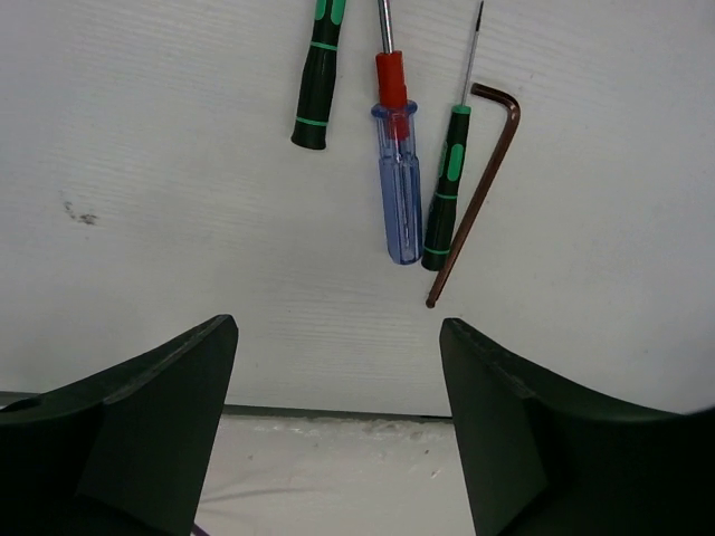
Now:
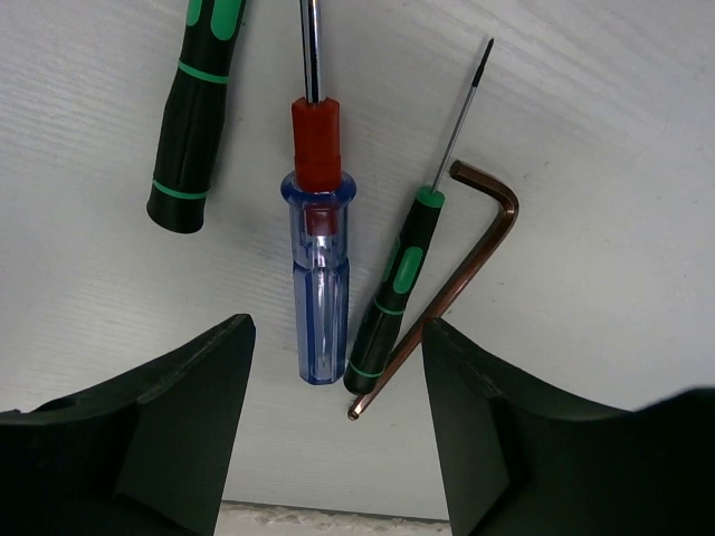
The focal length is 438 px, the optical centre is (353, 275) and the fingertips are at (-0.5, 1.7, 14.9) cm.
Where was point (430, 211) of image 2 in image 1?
[463, 117]
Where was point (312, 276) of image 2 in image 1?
[395, 170]
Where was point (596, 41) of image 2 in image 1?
out of view
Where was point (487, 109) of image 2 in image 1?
[487, 46]
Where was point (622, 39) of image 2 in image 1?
out of view
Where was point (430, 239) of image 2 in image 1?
[466, 138]
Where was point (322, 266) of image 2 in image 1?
[401, 162]
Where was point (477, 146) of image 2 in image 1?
[485, 71]
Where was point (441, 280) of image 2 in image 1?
[479, 173]
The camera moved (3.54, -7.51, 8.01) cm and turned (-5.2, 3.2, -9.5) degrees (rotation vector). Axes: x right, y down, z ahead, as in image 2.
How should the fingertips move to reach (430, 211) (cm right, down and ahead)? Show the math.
In image 1: (463, 117)
Lens distortion: small
Corrected for the turn = (463, 117) rotated by (5.2, -3.2, 9.5) degrees = (469, 92)
Disparity in y = 92 - 211 = -119 px
Pixels from centre = 92 - 275 = -183 px
Depth = (focal length * move down - pixels from centre * move ahead) / disparity = (438 * (-7.51) - (-183) * 8.01) / (-119) = (-3289.38 - (-1465.83)) / (-119) = -1823.55 / (-119) = 15.3 cm
Right of the camera = (x - centre x) * depth / focal length = (430 - 353) * 15.3 / 438 = 2.7 cm
Down from the camera = (y - centre y) * depth / focal length = (211 - 275) * 15.3 / 438 = -2.2 cm
From the fingertips = (right, down, depth) - fingertips = (2.7, -2.2, 15.3) - (-0.5, 1.7, 14.9) = (3.2, -3.9, 0.4) cm
Between the fingers? no
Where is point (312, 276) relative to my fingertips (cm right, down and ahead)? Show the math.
In image 1: (395, 170)
Lens distortion: small
Corrected for the turn = (395, 170) rotated by (5.2, -3.2, 9.5) degrees = (392, 134)
Disparity in y = 134 - 276 = -142 px
Pixels from centre = 134 - 275 = -141 px
Depth = (focal length * move down - pixels from centre * move ahead) / disparity = (438 * (-7.51) - (-141) * 8.01) / (-142) = (-3289.38 - (-1129.41)) / (-142) = -2159.97 / (-142) = 15.2 cm
Right of the camera = (x - centre x) * depth / focal length = (312 - 353) * 15.2 / 438 = -1.4 cm
Down from the camera = (y - centre y) * depth / focal length = (276 - 275) * 15.2 / 438 = 0.0 cm
From the fingertips = (right, down, depth) - fingertips = (-1.4, 0.0, 15.2) - (-0.5, 1.7, 14.9) = (-0.9, -1.7, 0.3) cm
Between the fingers? maybe
